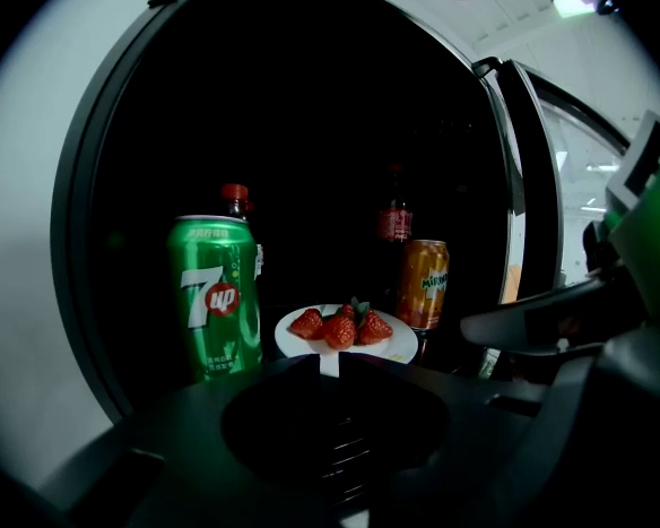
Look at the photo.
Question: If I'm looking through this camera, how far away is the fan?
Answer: I don't see any fan in this image.

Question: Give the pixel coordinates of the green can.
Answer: 215,296

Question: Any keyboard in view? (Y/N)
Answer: N

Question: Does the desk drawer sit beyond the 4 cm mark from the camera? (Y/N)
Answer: I don't see the desk drawer anywhere in the frame.

